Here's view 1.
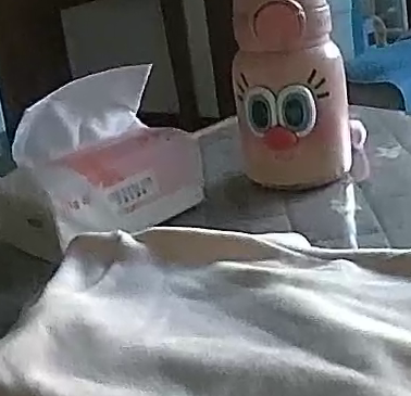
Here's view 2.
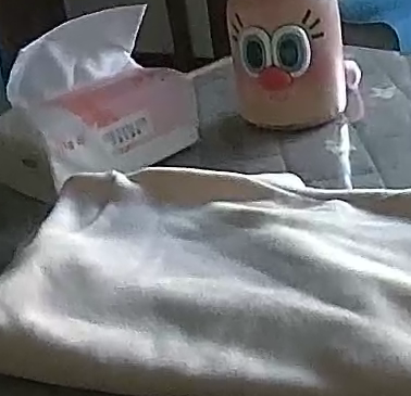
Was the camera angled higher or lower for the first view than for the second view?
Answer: higher
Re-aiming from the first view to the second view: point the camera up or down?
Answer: down
